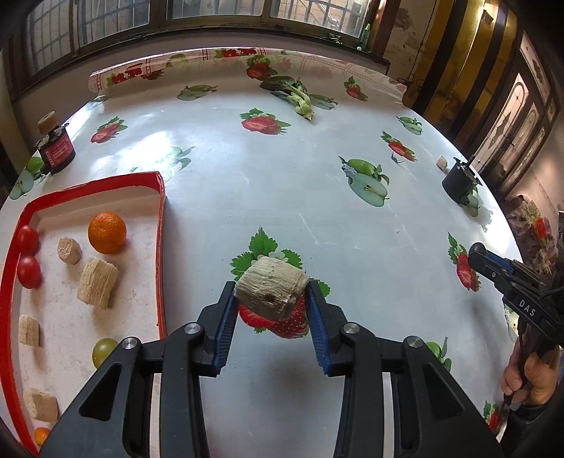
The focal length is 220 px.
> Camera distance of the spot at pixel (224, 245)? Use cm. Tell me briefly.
In camera coordinates, the spot at pixel (224, 245) has a depth of 18.1cm.
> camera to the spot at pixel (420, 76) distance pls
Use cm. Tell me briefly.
The spot at pixel (420, 76) appears at a camera distance of 89.2cm.
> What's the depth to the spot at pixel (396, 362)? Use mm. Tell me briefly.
From the lens, the spot at pixel (396, 362) is about 60mm away.
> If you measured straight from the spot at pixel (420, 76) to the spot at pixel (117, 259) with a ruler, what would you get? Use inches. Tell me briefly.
The Euclidean distance from the spot at pixel (420, 76) to the spot at pixel (117, 259) measures 67.1in.
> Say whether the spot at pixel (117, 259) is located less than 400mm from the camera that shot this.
Yes
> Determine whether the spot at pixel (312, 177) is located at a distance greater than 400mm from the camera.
No
